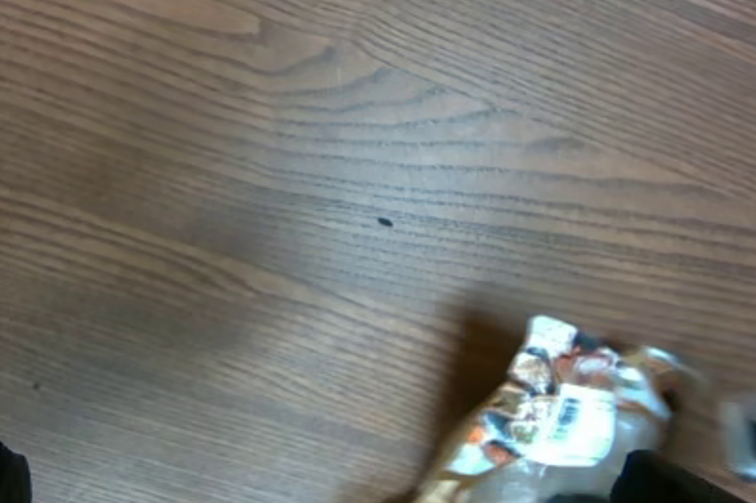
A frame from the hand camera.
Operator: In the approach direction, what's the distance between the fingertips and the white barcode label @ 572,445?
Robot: 186 mm.
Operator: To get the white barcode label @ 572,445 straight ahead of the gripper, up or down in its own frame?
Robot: Down.
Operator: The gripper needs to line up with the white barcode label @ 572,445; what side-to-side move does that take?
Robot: Right 140 mm.
